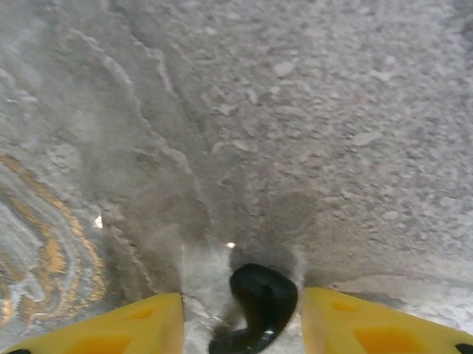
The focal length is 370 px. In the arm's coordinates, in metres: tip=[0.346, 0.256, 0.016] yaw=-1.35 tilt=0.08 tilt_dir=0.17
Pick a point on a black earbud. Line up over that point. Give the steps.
Black earbud: at (267, 295)
Spot straight below the gripper: (242, 307)
Error right in the image ≈ 0.006 m
Error up in the image ≈ 0.008 m
Image right, in the arm's axes = (cos(yaw), sin(yaw)) = (cos(-1.35), sin(-1.35)) = (0.219, -0.976)
Image up, in the arm's axes = (-sin(yaw), cos(yaw)) = (0.976, 0.219)
Move = error right × image right + error up × image up = 0.006 × (0.219, -0.976) + 0.008 × (0.976, 0.219) = (0.009, -0.004) m
New position = tip + move = (0.346, 0.256) + (0.009, -0.004) = (0.355, 0.252) m
Length of the move = √(0.009² + (-0.004)²) = 0.010 m
Already lined up (within 0.02 m)? 0.010 < 0.02, so yes
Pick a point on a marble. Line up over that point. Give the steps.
Marble: at (166, 113)
Spot straight below the gripper: (242, 307)
Error right in the image ≈ -0.014 m
Error up in the image ≈ 0.050 m
Image right, in the arm's axes = (cos(yaw), sin(yaw)) = (cos(-1.35), sin(-1.35)) = (0.219, -0.976)
Image up, in the arm's axes = (-sin(yaw), cos(yaw)) = (0.976, 0.219)
Move = error right × image right + error up × image up = -0.014 × (0.219, -0.976) + 0.050 × (0.976, 0.219) = (0.046, 0.025) m
New position = tip + move = (0.346, 0.256) + (0.046, 0.025) = (0.392, 0.281) m
Length of the move = √(0.046² + 0.025²) = 0.052 m
Already lined up (within 0.02 m)? 0.052 ≥ 0.02, so no
